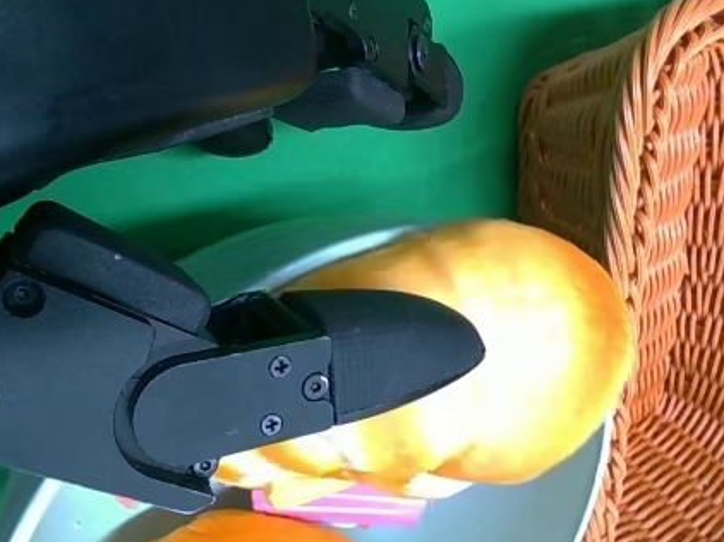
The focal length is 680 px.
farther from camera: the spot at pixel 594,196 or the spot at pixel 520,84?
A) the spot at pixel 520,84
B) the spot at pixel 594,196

A) the spot at pixel 520,84

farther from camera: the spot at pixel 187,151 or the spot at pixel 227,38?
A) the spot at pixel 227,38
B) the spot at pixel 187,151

B) the spot at pixel 187,151

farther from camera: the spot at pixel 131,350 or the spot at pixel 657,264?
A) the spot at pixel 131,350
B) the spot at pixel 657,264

B) the spot at pixel 657,264

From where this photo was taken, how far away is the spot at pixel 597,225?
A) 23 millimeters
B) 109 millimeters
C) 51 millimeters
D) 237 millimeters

D) 237 millimeters

